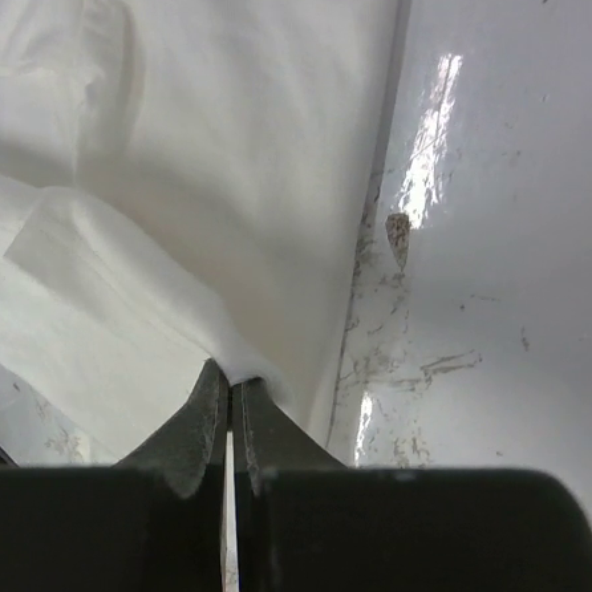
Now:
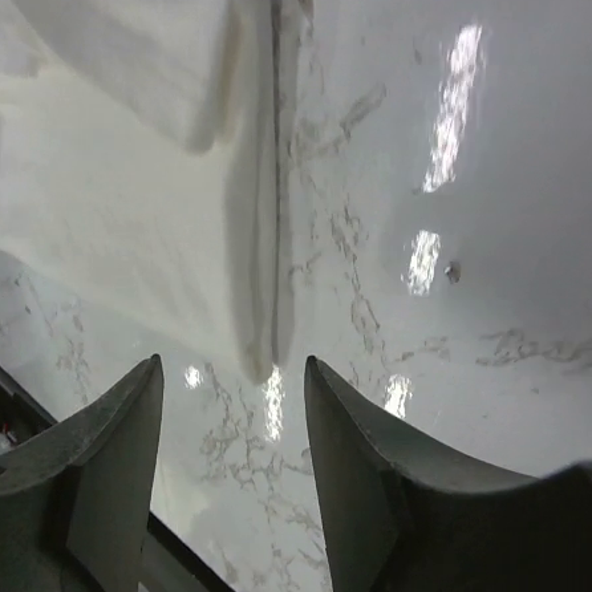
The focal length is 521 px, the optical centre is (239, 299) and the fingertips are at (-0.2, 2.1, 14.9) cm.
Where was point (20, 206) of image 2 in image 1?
[30, 338]
